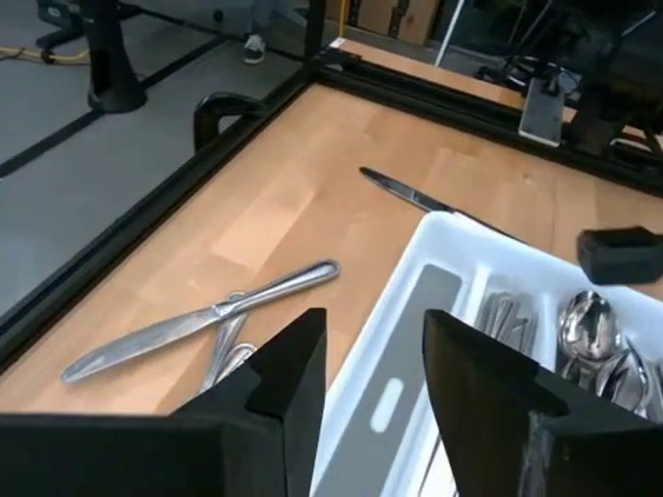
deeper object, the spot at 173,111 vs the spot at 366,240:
the spot at 173,111
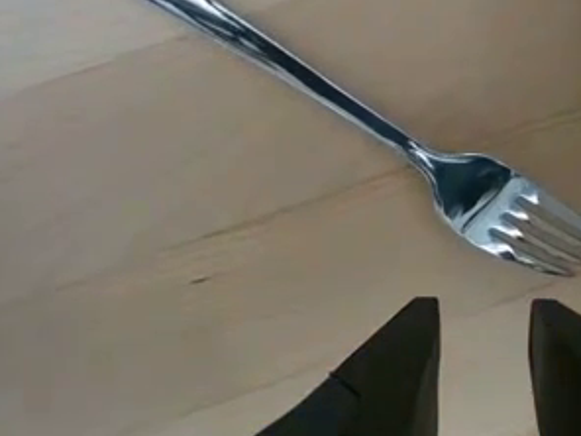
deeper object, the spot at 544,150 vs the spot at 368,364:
the spot at 544,150
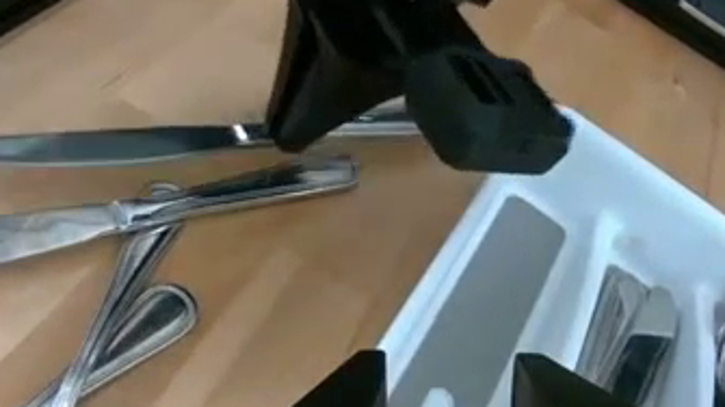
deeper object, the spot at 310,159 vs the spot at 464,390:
the spot at 310,159
